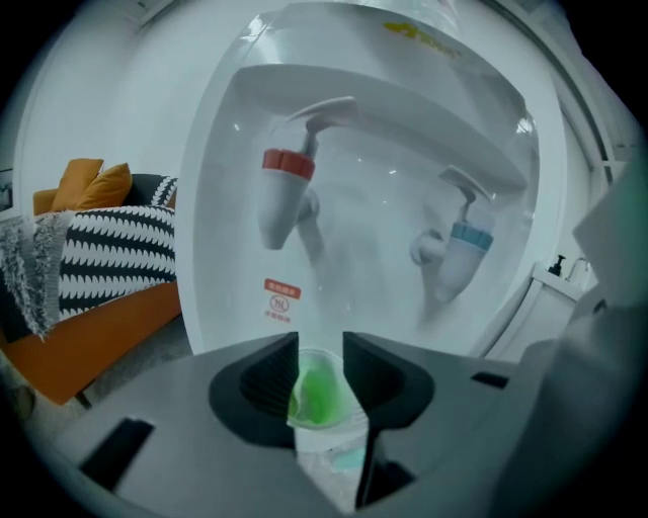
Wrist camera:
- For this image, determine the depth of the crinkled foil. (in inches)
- I can't tell, because I don't see any crinkled foil.
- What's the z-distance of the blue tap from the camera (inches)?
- Estimated at 2.6 inches.
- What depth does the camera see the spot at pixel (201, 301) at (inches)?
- About 4.6 inches from the camera.
